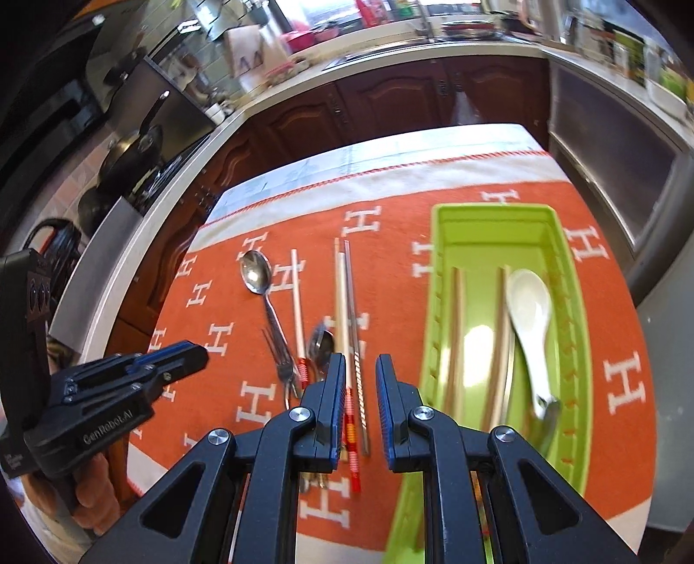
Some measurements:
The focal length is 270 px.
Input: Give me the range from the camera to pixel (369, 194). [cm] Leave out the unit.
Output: 34.3
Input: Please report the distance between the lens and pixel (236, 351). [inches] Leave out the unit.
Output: 11.1
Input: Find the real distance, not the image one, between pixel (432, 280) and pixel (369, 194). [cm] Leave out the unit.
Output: 20.2
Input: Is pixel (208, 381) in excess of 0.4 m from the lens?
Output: no
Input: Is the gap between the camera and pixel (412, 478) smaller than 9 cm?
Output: no
